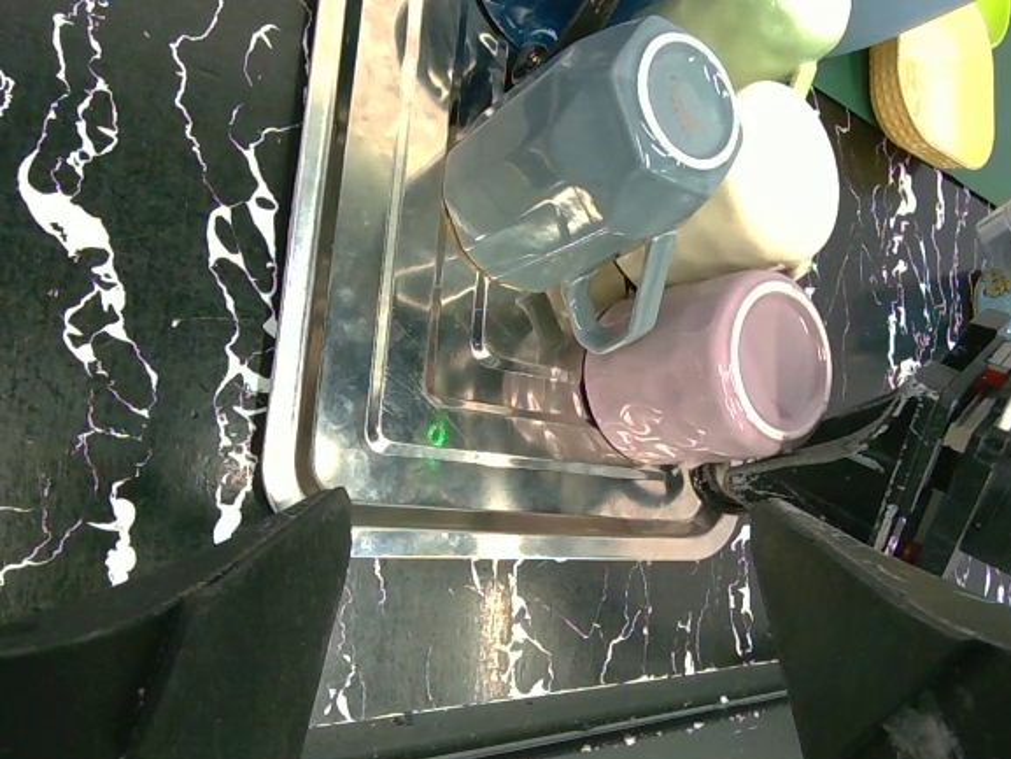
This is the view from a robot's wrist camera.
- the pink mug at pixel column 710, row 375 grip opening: 82 millimeters.
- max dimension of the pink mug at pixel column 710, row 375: 115 millimeters.
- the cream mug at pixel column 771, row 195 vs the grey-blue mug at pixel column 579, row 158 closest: The grey-blue mug.
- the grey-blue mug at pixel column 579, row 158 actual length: 123 millimeters.
